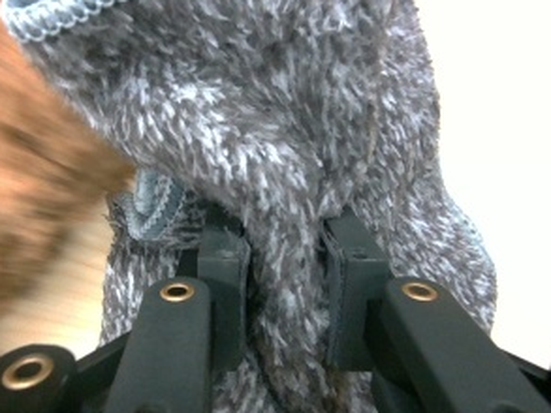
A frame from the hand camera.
Give me the range from the camera to the grey knitted garment seen at 266,117. Answer: approx. 8.9 centimetres
From where this photo was taken, how far away is the point at 501,87? Answer: approx. 21.4 centimetres
Measure how far the point at 237,62 and the grey knitted garment seen at 266,117 are from each other. Answer: approx. 1.3 centimetres
